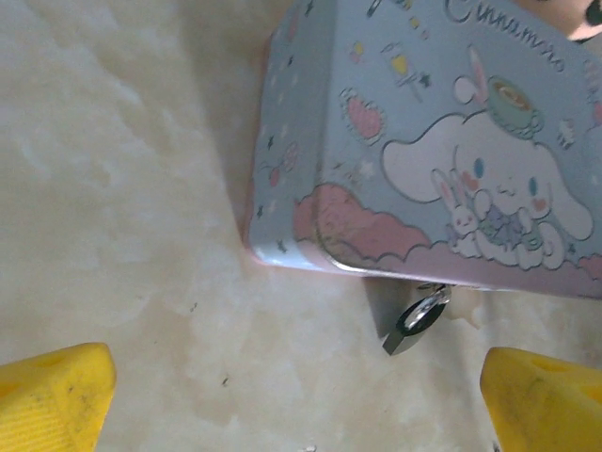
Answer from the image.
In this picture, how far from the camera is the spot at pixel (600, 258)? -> The camera is 178 mm from the spot at pixel (600, 258).
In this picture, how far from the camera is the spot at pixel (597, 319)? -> The camera is 306 mm from the spot at pixel (597, 319).
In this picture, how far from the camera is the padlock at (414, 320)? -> The camera is 174 mm from the padlock at (414, 320).
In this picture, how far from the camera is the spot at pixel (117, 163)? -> The camera is 155 mm from the spot at pixel (117, 163).
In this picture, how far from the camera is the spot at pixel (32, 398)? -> The camera is 66 mm from the spot at pixel (32, 398).
